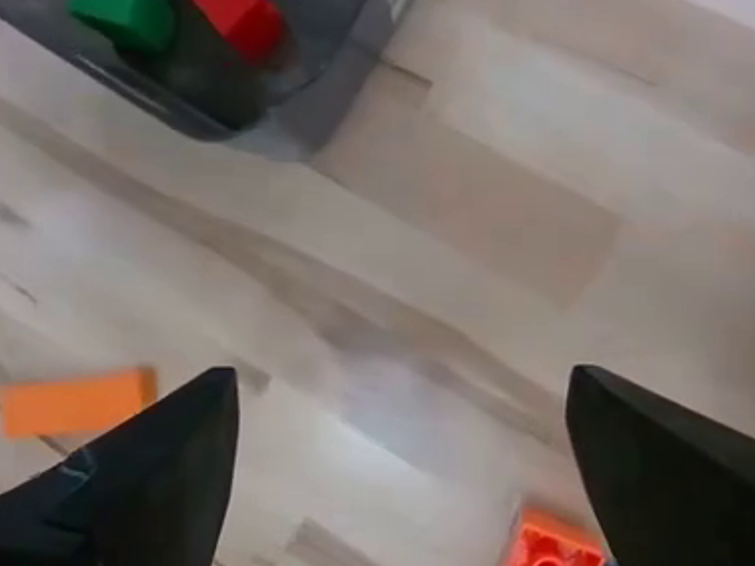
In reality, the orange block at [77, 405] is 2 cm wide.
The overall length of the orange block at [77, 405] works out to 7 cm.
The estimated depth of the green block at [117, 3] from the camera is 26 cm.
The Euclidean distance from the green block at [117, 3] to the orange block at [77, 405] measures 17 cm.
